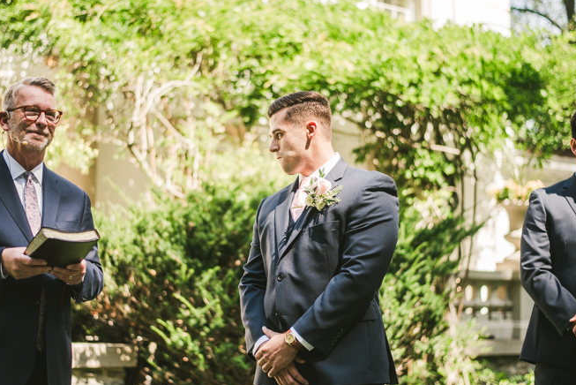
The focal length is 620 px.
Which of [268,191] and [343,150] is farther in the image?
[343,150]

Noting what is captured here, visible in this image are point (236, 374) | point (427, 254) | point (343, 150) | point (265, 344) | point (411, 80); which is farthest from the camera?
point (343, 150)

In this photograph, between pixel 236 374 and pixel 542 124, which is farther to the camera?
pixel 542 124

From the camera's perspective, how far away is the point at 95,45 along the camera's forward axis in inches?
260

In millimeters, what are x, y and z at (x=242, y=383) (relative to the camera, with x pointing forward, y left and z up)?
(4775, 354, -1472)

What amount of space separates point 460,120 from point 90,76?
4435 mm

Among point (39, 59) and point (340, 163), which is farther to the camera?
point (39, 59)

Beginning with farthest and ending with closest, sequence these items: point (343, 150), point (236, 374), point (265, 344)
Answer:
1. point (343, 150)
2. point (236, 374)
3. point (265, 344)

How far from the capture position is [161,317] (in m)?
4.95

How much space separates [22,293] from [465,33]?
6.59 m

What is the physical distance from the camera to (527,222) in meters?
3.35

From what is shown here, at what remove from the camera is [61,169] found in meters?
7.91

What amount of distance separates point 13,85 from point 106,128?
5.41m

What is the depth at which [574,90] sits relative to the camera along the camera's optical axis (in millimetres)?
8028

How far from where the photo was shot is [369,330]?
2.57 m

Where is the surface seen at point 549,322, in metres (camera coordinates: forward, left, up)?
(3.22, -1.34, -0.67)

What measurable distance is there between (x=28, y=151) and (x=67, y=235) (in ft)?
2.09

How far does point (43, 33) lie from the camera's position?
700cm

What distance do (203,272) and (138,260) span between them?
0.64 m

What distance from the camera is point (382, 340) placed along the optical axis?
2610 millimetres

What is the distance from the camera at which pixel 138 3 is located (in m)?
7.09

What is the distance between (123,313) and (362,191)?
3.28 m

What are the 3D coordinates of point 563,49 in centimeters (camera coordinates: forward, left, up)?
(820, -364, 188)
